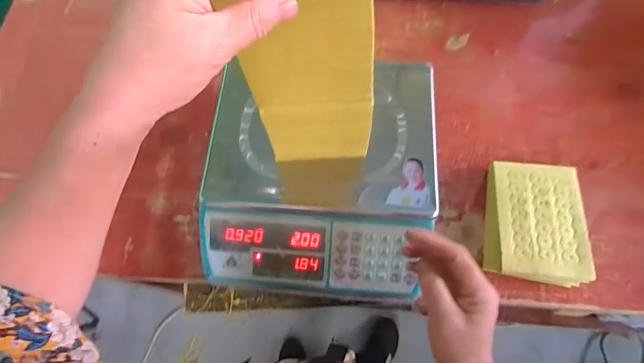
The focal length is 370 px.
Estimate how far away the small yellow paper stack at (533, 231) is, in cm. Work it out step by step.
Edges: (538, 163), (538, 282)
Actual size ≈ 16.8 cm
Apparent size = 282 - 163 = 119 px
Distance from the camera = focal length * actual size / apparent size = 370 * 16.8 / 119 = 52.2 cm
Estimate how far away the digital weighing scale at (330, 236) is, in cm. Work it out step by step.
Edges: (377, 61), (377, 300)
Actual size ≈ 33.2 cm
Apparent size = 300 - 61 = 239 px
Distance from the camera = focal length * actual size / apparent size = 370 * 33.2 / 239 = 51.4 cm
